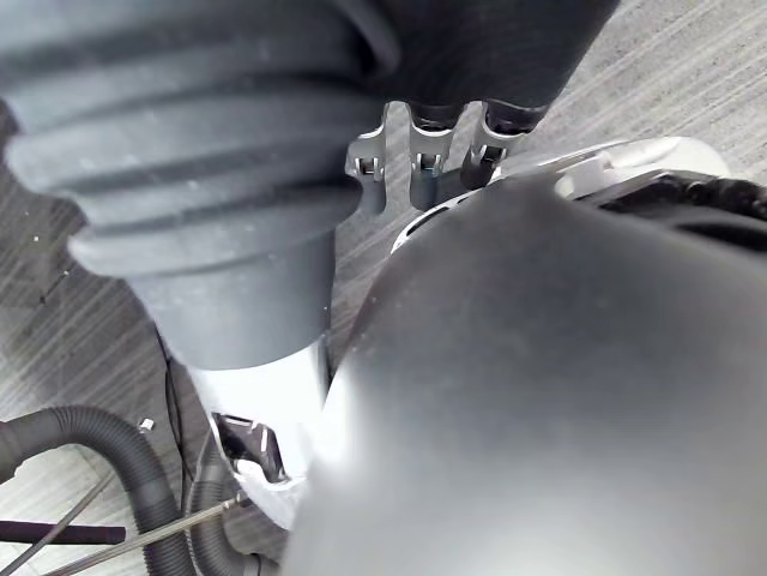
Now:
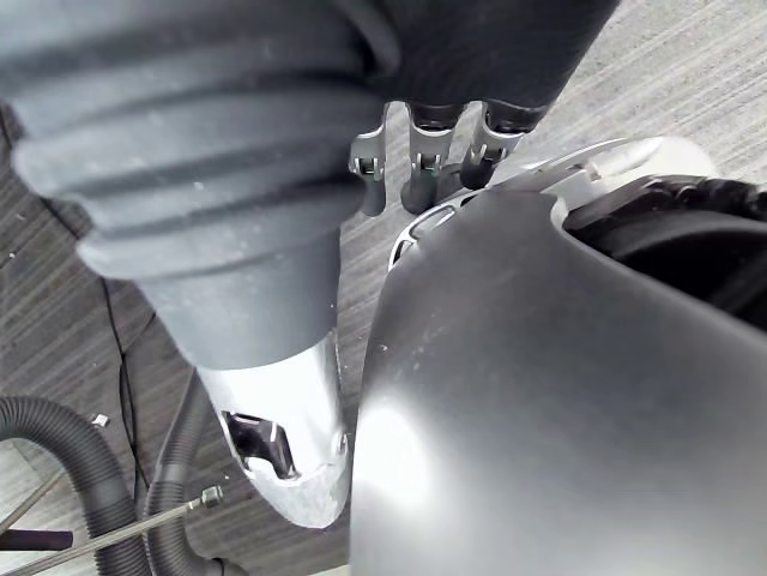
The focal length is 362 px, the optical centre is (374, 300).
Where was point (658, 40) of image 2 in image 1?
[682, 21]
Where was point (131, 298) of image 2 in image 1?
hidden
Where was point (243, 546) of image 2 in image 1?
[282, 542]
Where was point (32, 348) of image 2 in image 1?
[88, 357]
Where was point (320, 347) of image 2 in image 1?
on the gripper
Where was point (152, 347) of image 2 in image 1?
hidden
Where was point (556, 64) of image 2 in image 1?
on the gripper
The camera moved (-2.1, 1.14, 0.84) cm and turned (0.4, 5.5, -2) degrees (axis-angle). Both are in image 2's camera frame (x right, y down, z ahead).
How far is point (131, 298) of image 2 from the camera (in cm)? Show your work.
Match in image 1: hidden, so can't triangulate
Estimated depth ≈ 71.3 cm
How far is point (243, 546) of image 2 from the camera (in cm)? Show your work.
Match in image 1: (282, 542)
Lens distortion: small
With the camera's turn undone = (282, 542) rotated by (-0.4, -5.5, 2) degrees = (235, 549)
Parallax in x = 235 - 243 = -8 px, too small to triangulate
Estimated depth ≈ 79.1 cm
